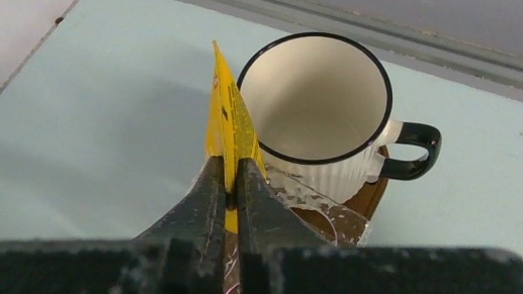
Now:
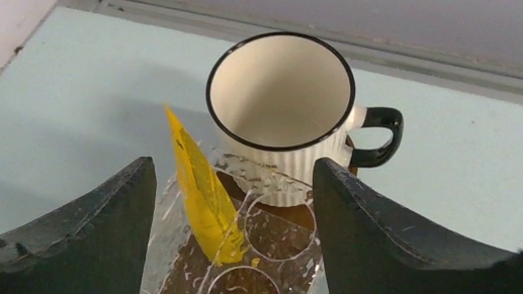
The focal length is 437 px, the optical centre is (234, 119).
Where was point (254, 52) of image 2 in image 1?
[289, 51]
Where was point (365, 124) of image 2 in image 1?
[399, 140]
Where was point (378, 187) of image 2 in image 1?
[409, 195]
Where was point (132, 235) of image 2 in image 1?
on the gripper
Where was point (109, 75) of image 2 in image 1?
[145, 53]
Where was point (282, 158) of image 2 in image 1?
[308, 170]
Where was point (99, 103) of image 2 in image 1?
[133, 82]
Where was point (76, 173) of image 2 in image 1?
[106, 151]
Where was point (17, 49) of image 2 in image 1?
[58, 20]
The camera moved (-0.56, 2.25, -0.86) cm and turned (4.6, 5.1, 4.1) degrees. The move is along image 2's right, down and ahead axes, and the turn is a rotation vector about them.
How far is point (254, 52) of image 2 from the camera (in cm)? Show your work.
Match in image 1: (289, 51)
Lens distortion: small
With the camera's turn undone = (289, 51) rotated by (-4.6, -5.1, -4.1) degrees = (246, 85)
Disparity in y = 85 − 52 = 33 px
Pixels from centre = 85 − 119 = -34 px
Depth = (focal length × move down − pixels from centre × move ahead) / disparity = (437 × 2.25 − (-34) × (-0.86)) / 33 = (983.25 − 29.24) / 33 = 954.01 / 33 = 28.9 cm
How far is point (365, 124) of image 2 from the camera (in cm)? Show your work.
Match in image 1: (399, 140)
Lens distortion: small
With the camera's turn undone = (399, 140) rotated by (-4.6, -5.1, -4.1) degrees = (359, 164)
Disparity in y = 164 − 124 = 40 px
Pixels from centre = 164 − 119 = 45 px
Depth = (focal length × move down − pixels from centre × move ahead) / disparity = (437 × 2.25 − 45 × (-0.86)) / 40 = (983.25 − (-38.7)) / 40 = 1021.95 / 40 = 25.5 cm
